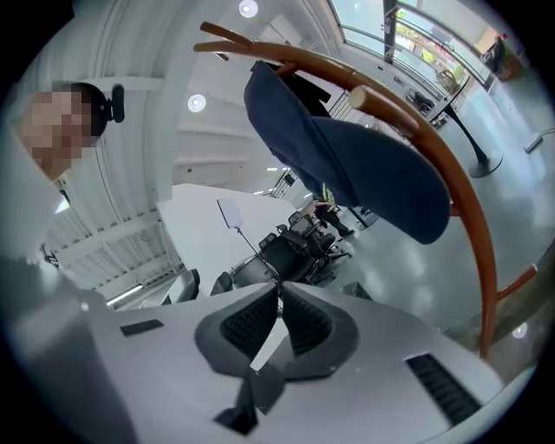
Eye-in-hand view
With the spot at pixel (366, 296) as zero, what's the depth of the spot at pixel (272, 261)?
1. 0.4 m
2. 0.8 m
3. 1.6 m

3

I'd like to know the distance between the spot at pixel (287, 231) and the spot at pixel (362, 240).
1. 6.4 m
2. 1.4 m
3. 2.9 m
4. 13.8 m

2

Where along the depth axis is the spot at pixel (158, 236), counting from the camera?
1. 4.4 m
2. 0.7 m
3. 2.4 m
4. 1.3 m

3

How far is the spot at pixel (158, 236) to the spot at pixel (203, 264)?
1. 2.0 m
2. 1.3 m

1

Tell me the distance from the viewpoint to the spot at pixel (287, 231).
1. 9.0 m
2. 2.3 m
3. 4.6 m

2

